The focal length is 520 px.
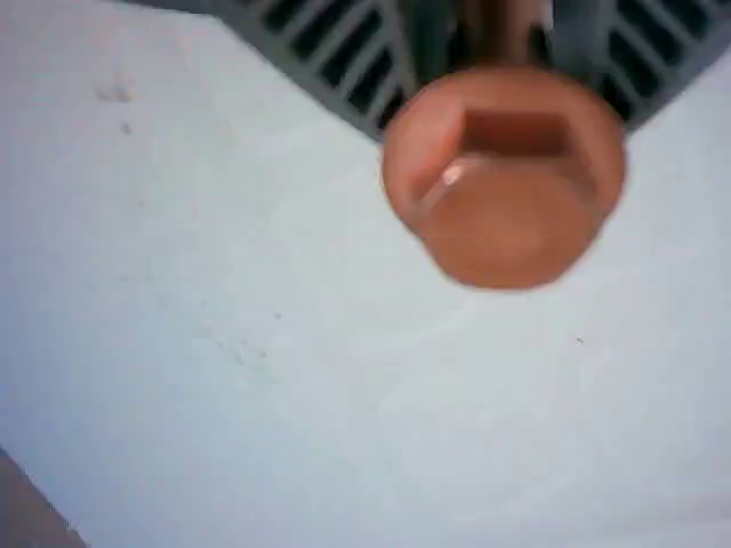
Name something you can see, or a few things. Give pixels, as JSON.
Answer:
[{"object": "smooth copper bolt", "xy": [503, 184]}]

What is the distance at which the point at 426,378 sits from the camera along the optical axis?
0.27 meters
